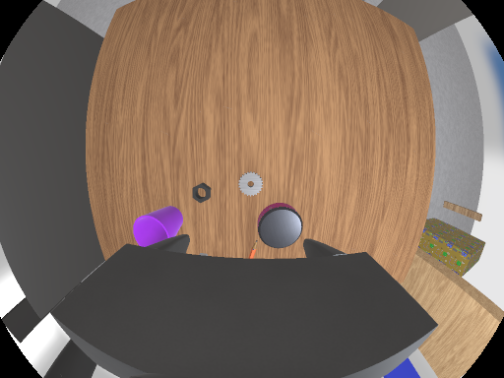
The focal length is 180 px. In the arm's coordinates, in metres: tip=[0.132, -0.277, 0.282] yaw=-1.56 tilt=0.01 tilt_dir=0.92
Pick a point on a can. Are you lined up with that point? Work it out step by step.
Can: at (280, 225)
Spot straight below the gripper: (249, 191)
Offset right in the image ~ 0.058 m
Offset up in the image ~ -0.056 m
Image right, in the arm's axes = (cos(yaw), sin(yaw)) = (cos(-1.56), sin(-1.56)) = (0.011, -1.000)
Image up, in the arm's axes = (-sin(yaw), cos(yaw)) = (1.000, 0.011)
Move = offset right * image right + offset up * image up = 0.058 * (0.011, -1.000) + (-0.056) * (1.000, 0.011) = (-0.055, -0.059) m
New position = tip + move = (0.132, -0.277) + (-0.055, -0.059) = (0.077, -0.336) m
Distance to move = sqrt((-0.055)**2 + (-0.059)**2) = 0.081 m
Lined up (within 0.02 m)? 0.081 >= 0.02, so no
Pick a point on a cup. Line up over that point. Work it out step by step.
Cup: at (154, 229)
Spot straight below the gripper: (249, 191)
Offset right in the image ~ -0.186 m
Offset up in the image ~ -0.080 m
Image right, in the arm's axes = (cos(yaw), sin(yaw)) = (cos(-1.56), sin(-1.56)) = (0.011, -1.000)
Image up, in the arm's axes = (-sin(yaw), cos(yaw)) = (1.000, 0.011)
Move = offset right * image right + offset up * image up = -0.186 * (0.011, -1.000) + (-0.080) * (1.000, 0.011) = (-0.082, 0.185) m
New position = tip + move = (0.132, -0.277) + (-0.082, 0.185) = (0.050, -0.092) m
Distance to move = sqrt((-0.082)**2 + 0.185**2) = 0.202 m
Lined up already (within 0.02 m)? 0.202 >= 0.02, so no
